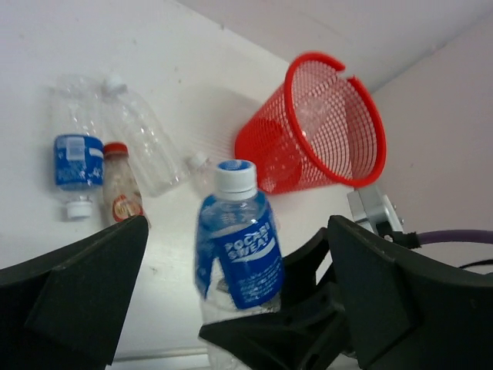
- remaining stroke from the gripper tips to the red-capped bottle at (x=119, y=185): 21 centimeters.
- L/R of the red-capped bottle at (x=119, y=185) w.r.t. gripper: Left.
